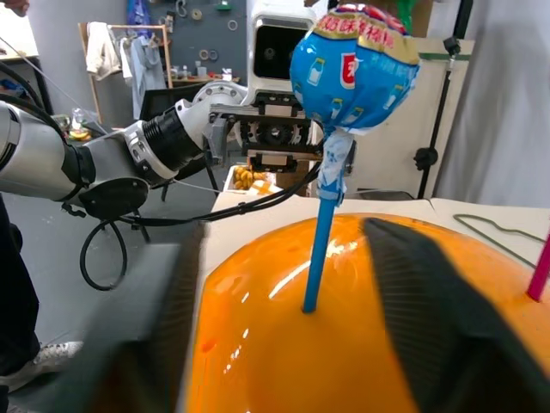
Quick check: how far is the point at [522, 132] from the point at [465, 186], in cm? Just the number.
30.3
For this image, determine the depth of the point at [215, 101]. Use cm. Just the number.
31.3
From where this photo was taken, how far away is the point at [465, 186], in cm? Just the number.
122.6
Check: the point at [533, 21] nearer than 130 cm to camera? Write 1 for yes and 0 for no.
1
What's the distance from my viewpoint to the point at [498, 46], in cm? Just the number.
105.0
